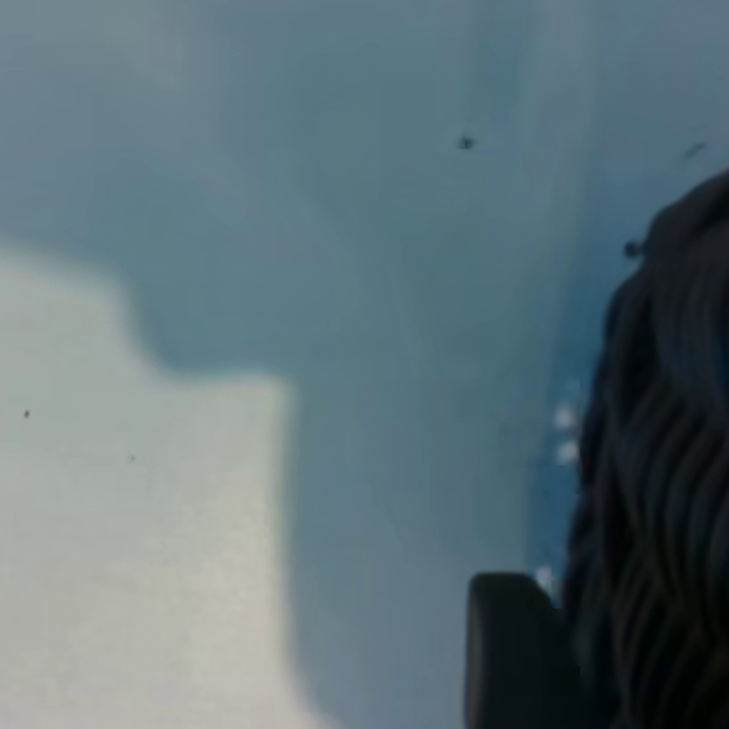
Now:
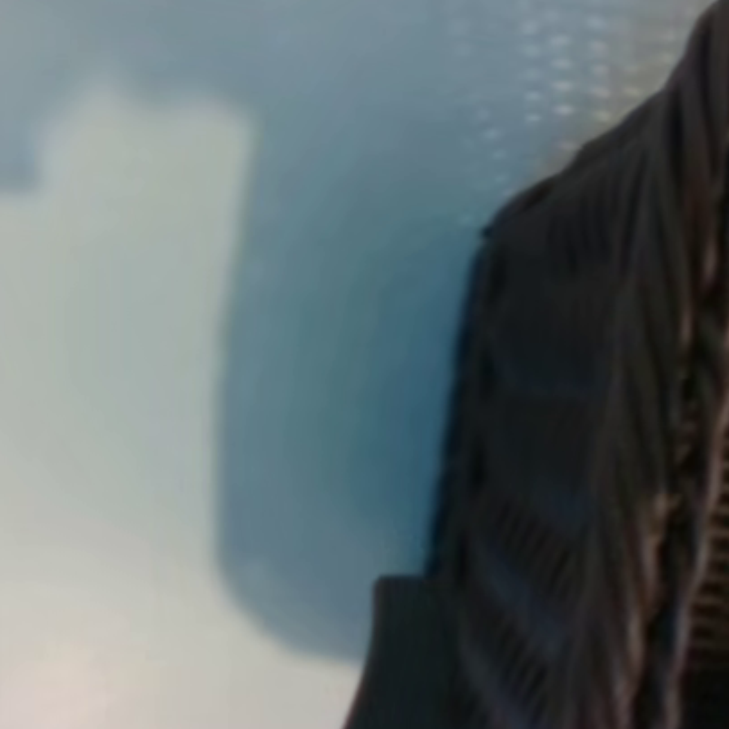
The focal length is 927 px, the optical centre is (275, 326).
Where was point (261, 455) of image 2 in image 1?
out of view
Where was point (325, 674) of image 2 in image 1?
out of view
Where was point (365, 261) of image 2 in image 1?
out of view
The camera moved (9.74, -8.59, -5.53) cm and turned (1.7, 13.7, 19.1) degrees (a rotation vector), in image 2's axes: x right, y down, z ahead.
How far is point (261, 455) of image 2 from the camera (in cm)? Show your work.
Match in image 1: out of view, so can't triangulate
Depth by eye ≈ 24.0 cm
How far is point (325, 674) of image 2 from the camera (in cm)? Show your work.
Match in image 1: out of view, so can't triangulate
Depth by eye ≈ 26.1 cm
